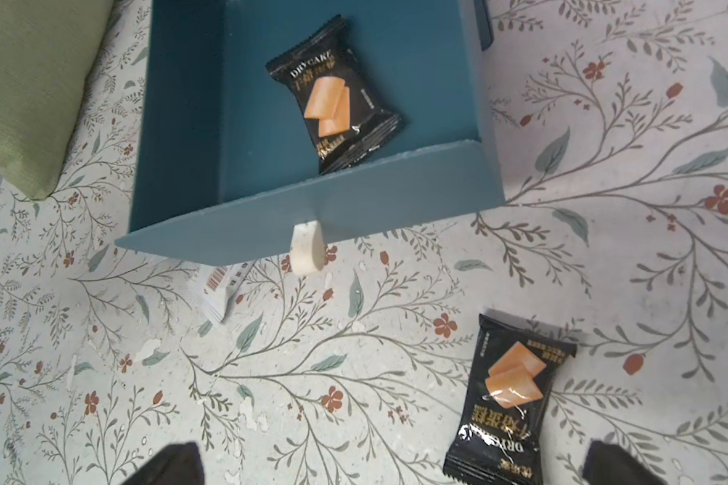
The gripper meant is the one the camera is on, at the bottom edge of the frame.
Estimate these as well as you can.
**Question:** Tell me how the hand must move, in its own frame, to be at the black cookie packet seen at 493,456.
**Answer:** Right by 5.1 centimeters / down by 10.3 centimeters / forward by 8.1 centimeters

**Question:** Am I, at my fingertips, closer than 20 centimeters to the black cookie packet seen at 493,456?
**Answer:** Yes

